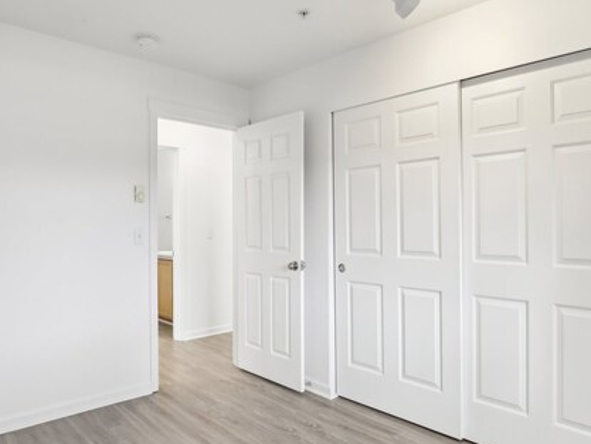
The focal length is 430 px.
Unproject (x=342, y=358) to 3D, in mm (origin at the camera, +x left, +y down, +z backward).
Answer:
(-336, 976, -3032)

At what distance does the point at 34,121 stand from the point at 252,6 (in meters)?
1.52

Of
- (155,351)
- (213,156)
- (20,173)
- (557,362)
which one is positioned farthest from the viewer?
(213,156)

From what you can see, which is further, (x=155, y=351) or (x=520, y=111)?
(x=155, y=351)

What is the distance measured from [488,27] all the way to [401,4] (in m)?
0.62

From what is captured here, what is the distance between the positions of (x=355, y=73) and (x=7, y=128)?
2.20m

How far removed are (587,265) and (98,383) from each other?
2997mm

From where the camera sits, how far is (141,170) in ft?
10.2

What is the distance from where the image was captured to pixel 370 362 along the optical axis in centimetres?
286

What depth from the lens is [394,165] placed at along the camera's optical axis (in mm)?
2701

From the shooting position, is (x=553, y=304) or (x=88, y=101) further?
(x=88, y=101)

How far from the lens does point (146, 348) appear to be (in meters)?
3.12

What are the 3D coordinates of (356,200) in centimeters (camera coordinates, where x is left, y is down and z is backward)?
(-42, -14, -293)

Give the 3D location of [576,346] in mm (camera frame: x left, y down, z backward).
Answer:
(-1329, 591, -2002)

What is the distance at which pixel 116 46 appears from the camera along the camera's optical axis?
2.86 m

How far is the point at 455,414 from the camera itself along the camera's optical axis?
2405 mm

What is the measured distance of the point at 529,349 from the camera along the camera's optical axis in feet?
7.08

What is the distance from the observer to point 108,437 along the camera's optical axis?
2462 mm

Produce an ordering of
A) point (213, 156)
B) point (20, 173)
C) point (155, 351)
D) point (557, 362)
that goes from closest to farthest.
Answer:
point (557, 362) < point (20, 173) < point (155, 351) < point (213, 156)

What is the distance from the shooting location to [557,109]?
207 centimetres

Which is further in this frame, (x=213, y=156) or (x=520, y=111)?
(x=213, y=156)

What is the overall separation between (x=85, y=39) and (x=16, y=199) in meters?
1.11

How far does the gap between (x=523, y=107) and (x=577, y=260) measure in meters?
0.80
